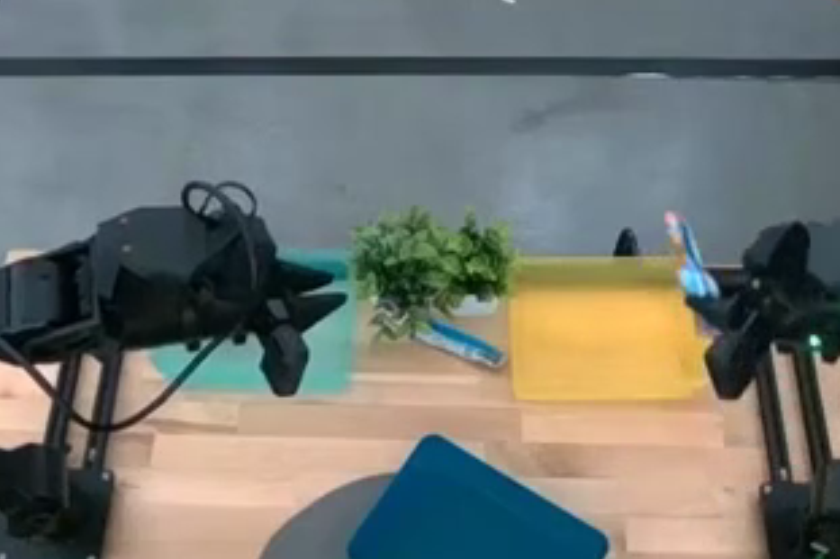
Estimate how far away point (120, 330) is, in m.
0.661
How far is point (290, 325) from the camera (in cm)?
68.8
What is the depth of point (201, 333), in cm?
69.7
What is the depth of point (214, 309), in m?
0.692
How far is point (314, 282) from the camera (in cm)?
77.9
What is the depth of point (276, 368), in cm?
68.0
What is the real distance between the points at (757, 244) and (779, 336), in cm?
8.3
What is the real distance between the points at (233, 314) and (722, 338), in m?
0.402
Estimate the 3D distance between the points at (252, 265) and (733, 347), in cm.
39.3
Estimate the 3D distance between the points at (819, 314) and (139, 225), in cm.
52.3
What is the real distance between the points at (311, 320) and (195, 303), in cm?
11.5
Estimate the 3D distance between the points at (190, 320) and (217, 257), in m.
0.054
